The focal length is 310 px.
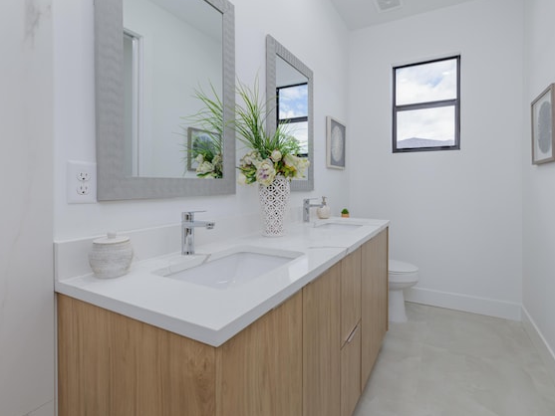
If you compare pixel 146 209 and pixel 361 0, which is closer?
pixel 146 209

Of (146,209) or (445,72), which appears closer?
(146,209)

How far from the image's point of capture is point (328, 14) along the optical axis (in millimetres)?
2577

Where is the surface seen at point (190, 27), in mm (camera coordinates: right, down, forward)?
(-340, -716, 1246)

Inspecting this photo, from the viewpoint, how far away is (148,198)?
106 centimetres

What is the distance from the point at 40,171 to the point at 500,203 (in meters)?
2.98

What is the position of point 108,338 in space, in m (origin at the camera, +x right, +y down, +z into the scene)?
(-0.38, 0.29, 0.71)

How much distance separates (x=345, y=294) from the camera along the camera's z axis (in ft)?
3.99

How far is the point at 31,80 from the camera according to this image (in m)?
0.78

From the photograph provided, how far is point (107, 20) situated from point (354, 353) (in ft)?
4.96

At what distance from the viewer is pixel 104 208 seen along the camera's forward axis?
3.08 feet

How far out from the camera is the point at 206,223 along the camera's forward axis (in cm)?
108

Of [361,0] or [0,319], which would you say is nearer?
[0,319]

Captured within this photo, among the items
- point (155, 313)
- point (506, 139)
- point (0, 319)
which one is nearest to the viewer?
point (155, 313)

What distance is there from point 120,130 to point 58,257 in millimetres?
399

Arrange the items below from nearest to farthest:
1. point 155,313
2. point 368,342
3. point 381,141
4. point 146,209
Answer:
point 155,313 → point 146,209 → point 368,342 → point 381,141

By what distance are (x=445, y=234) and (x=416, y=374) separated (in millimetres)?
1390

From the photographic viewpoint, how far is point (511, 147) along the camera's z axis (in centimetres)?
243

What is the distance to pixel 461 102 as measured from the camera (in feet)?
8.63

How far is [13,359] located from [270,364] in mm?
616

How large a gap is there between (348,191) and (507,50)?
67.9 inches

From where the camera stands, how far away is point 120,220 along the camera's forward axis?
3.22 ft

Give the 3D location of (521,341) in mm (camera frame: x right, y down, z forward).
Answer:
(1748, 958, 2131)
